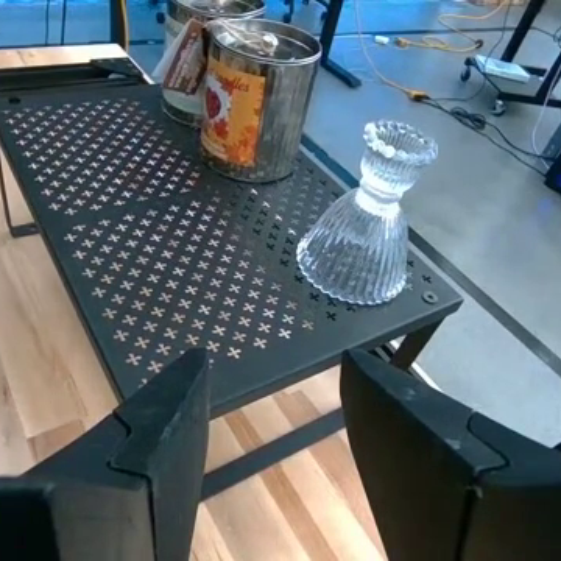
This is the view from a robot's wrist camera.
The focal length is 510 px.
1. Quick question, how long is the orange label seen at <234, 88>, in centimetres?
6.3 centimetres.
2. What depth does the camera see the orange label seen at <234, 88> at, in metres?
0.323 metres.
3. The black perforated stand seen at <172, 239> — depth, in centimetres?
30.9 centimetres.
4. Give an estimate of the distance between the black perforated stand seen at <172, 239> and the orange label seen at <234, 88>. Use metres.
0.106 metres.
